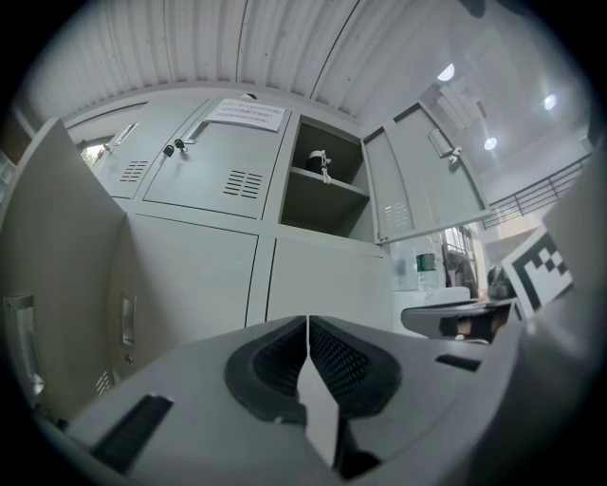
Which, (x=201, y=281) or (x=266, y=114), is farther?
(x=266, y=114)

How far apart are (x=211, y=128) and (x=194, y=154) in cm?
10.1

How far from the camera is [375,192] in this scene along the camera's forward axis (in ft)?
1.25

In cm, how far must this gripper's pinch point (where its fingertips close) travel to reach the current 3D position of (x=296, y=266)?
14.5

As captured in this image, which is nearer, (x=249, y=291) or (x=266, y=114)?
(x=249, y=291)

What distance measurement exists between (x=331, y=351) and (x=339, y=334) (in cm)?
1.4

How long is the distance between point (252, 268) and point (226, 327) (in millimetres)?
107

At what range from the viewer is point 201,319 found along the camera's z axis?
7.09 inches

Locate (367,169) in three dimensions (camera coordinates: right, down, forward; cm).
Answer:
(19.7, -23.8, 40.5)

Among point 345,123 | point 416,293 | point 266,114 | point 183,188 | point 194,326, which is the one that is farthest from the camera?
point 345,123

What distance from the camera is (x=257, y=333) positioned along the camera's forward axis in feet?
0.24

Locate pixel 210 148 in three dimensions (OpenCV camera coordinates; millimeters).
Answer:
(-219, -219, 256)

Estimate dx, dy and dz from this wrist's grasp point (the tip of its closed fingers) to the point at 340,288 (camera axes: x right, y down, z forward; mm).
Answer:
(59, 33, 158)

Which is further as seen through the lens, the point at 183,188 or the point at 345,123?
the point at 345,123

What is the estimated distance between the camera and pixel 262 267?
0.23 metres

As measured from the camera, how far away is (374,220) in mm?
351

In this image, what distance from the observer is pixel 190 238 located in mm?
205

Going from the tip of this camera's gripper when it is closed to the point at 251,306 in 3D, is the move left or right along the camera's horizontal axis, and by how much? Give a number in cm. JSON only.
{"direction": "left", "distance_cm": 9.5}

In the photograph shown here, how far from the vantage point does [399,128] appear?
322mm

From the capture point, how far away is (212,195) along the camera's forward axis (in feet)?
0.78

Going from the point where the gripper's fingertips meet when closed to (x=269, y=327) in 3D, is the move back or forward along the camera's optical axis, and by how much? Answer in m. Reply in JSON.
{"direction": "back", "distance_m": 0.026}

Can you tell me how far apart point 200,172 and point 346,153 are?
0.52m

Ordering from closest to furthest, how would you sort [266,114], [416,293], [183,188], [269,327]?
[269,327], [183,188], [416,293], [266,114]

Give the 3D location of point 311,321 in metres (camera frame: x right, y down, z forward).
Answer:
(0.004, 0.059, 0.101)

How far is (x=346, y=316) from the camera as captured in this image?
25.6 cm

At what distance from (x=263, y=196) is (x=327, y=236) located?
0.15 meters

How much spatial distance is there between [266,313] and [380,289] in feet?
0.83
